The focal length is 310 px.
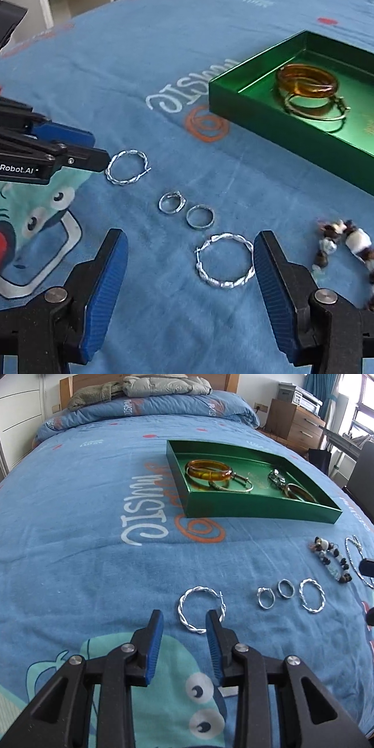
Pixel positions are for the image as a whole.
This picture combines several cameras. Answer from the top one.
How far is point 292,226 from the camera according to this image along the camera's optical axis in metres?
0.208

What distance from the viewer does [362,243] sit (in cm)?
17.8

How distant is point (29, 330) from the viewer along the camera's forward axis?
0.193 feet

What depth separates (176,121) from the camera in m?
0.300

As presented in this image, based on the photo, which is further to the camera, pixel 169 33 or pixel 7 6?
pixel 169 33

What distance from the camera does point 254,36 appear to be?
445 mm

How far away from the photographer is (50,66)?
1.492 ft

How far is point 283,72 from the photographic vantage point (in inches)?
12.82

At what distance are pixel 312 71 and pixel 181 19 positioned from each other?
325 millimetres

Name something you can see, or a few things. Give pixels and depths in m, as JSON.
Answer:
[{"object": "green tray", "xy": [343, 160], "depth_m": 0.221}]

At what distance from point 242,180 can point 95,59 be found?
0.331 m

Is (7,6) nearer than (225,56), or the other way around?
(7,6)

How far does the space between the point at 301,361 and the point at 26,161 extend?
169 mm

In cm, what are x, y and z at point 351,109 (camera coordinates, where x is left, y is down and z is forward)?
(-18.0, -8.1, 29.4)

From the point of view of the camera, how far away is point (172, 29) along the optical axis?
497 millimetres

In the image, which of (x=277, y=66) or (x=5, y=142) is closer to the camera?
(x=5, y=142)

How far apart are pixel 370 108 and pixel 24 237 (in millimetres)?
373

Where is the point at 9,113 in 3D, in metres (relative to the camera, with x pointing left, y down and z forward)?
(0.144, -0.056, 0.214)
